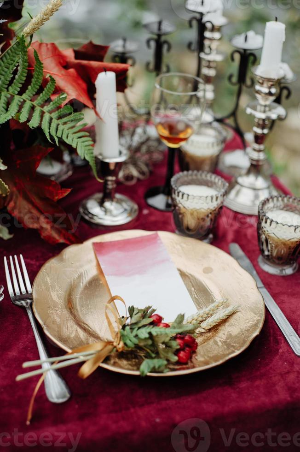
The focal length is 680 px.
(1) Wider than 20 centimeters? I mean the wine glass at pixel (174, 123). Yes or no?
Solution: no
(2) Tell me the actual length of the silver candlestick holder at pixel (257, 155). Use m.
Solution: ~0.236 meters
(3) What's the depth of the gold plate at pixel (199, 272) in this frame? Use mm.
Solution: ~989 millimeters
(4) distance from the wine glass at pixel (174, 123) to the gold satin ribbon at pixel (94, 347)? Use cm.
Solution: ~46.3 centimeters
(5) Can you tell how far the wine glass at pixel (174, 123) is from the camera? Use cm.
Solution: ~114.3 centimeters
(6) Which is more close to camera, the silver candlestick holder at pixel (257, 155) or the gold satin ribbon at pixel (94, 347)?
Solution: the gold satin ribbon
